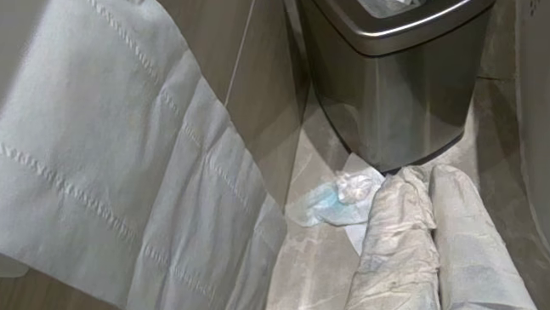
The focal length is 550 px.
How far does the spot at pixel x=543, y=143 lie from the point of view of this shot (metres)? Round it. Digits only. 0.67
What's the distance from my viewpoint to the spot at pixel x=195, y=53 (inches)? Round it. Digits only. 19
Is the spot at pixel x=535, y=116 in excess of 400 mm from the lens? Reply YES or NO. YES
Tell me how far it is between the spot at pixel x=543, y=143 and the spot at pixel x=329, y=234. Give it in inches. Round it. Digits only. 12
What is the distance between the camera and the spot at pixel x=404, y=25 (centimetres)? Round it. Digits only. 53
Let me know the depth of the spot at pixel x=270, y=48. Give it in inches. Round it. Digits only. 26
